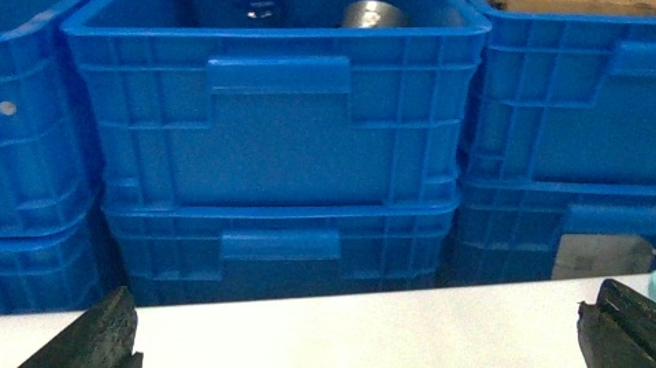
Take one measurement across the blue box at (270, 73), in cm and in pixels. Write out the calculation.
Actual span ≈ 29.4 cm
Edges: (83, 75), (475, 71)
Span in the image = √((475 − 83)² + (75 − 71)²) = 392 px
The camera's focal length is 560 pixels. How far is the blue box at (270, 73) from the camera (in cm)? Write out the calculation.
Depth = focal length × actual span ÷ span in the image = 560 × 29.4 ÷ 392 = 42.0 cm
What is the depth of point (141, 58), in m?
0.402
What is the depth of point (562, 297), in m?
0.458
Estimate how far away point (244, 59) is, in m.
0.395
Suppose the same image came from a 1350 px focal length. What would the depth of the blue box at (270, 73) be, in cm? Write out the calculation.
Depth = focal length × actual span ÷ span in the image = 1350 × 29.4 ÷ 392 = 101.2 cm
